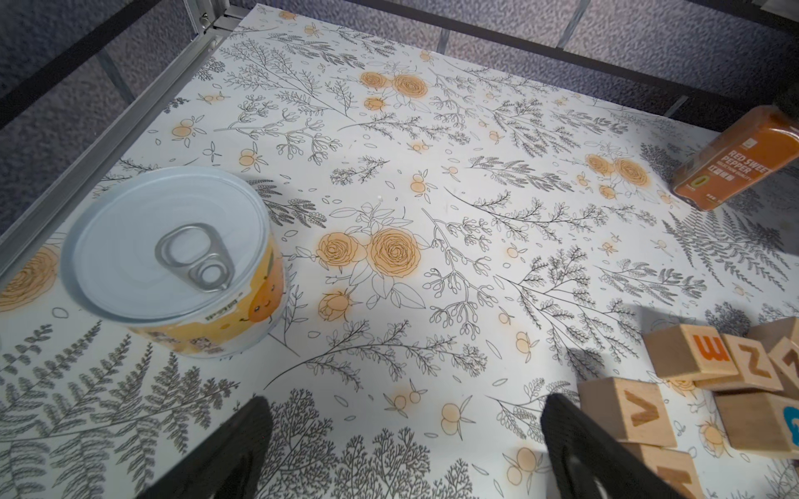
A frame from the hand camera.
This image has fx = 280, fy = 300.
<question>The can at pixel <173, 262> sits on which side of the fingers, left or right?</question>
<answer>left</answer>
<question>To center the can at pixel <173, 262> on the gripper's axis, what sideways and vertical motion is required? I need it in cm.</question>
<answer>10 cm left and 3 cm up</answer>
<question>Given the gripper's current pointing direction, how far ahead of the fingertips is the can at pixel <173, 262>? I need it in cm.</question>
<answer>4 cm</answer>
